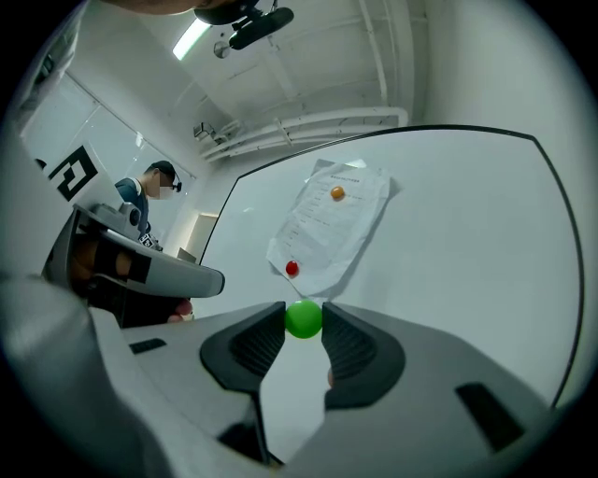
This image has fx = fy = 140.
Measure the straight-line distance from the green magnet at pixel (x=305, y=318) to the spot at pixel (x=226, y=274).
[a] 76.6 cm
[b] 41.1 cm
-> b
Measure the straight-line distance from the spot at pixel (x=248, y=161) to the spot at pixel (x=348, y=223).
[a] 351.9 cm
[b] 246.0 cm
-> b
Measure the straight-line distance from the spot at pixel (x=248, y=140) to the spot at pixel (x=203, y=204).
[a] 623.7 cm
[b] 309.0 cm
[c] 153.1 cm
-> c
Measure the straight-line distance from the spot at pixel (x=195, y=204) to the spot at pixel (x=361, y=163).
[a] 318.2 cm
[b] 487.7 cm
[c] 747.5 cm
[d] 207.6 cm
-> a
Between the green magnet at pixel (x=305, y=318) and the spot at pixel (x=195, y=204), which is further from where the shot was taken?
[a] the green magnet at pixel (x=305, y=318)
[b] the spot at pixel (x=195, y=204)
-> b
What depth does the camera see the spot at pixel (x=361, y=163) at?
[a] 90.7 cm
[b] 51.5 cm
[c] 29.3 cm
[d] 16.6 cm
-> c
